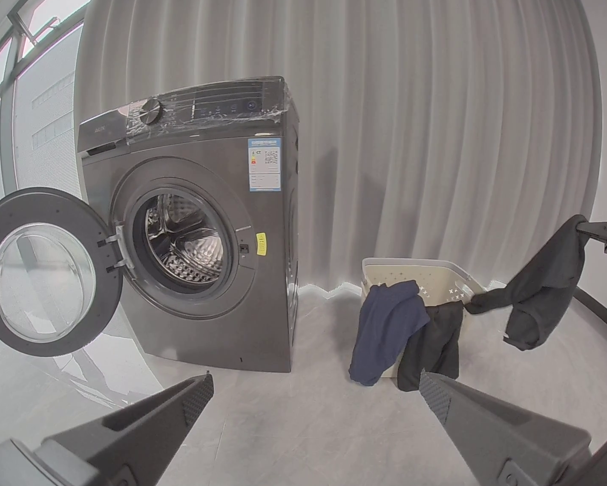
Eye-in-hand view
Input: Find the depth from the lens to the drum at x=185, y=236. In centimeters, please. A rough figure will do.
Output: 85 cm
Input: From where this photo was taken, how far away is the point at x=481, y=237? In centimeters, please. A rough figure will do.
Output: 101 cm
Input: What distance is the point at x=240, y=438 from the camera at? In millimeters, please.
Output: 461 mm
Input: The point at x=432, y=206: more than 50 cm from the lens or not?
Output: Yes
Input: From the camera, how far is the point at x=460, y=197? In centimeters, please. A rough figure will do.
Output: 96 cm
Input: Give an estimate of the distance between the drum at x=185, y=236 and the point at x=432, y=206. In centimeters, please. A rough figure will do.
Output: 114 cm
